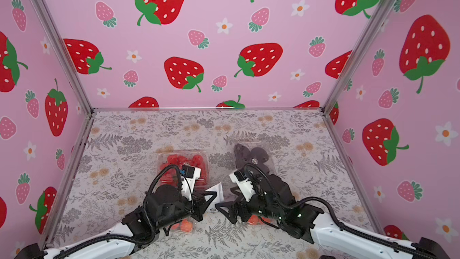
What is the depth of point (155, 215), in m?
0.59
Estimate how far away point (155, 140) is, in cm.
112.4
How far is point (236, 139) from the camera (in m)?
1.13
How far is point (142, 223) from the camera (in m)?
0.61
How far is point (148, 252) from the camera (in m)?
0.82
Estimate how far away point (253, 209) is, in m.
0.70
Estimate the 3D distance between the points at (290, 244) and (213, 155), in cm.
43.6
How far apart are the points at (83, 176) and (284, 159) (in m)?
0.83
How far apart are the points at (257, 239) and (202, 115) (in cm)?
60.7
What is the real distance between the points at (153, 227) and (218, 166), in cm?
48.9
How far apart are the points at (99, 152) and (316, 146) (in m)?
0.95
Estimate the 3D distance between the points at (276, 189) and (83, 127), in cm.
99.1
